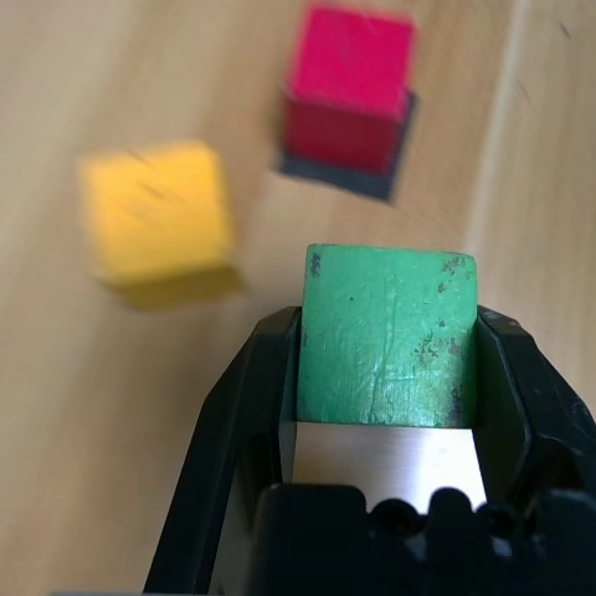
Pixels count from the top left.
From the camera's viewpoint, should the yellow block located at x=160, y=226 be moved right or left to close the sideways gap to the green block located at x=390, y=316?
Right
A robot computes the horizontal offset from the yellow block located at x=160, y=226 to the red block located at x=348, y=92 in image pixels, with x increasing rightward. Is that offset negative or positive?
Positive
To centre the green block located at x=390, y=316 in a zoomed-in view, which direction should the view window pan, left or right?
Right
